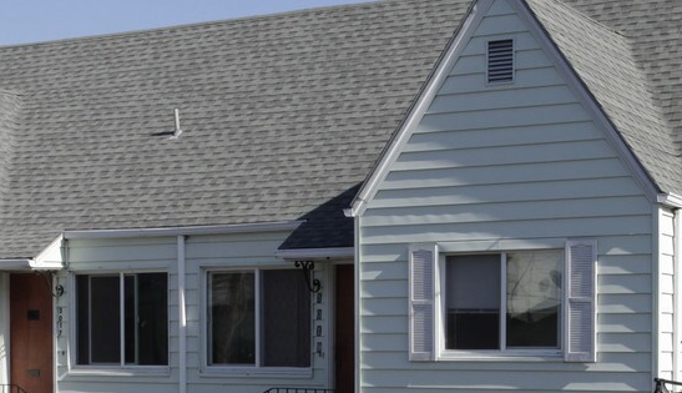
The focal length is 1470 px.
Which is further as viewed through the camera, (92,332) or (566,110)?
(92,332)

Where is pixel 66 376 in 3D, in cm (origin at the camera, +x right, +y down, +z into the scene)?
(-401, 263, 2146)

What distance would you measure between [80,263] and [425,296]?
6287 mm

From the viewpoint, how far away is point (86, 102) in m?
24.7

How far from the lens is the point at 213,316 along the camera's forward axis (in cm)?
2071

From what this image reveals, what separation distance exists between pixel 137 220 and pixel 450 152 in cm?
562

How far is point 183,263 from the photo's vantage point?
811 inches

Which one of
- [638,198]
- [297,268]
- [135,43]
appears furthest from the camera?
[135,43]

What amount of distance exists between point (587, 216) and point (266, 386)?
565cm

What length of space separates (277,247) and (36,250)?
12.0ft

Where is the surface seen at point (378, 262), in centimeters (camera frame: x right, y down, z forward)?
(46, 81, 1788)

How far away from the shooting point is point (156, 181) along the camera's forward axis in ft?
71.7

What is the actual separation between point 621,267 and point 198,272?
6.65 metres

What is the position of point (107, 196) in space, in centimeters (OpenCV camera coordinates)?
(-347, 0, 2195)

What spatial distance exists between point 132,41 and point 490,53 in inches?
399

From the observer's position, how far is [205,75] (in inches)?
947

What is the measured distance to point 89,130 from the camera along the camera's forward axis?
2395 centimetres

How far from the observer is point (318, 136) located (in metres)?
21.4

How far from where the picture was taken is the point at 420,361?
17.5 m

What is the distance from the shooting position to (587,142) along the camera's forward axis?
16711 mm

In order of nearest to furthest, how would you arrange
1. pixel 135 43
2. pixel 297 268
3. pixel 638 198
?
pixel 638 198 → pixel 297 268 → pixel 135 43

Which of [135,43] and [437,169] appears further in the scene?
[135,43]

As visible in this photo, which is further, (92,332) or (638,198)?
(92,332)
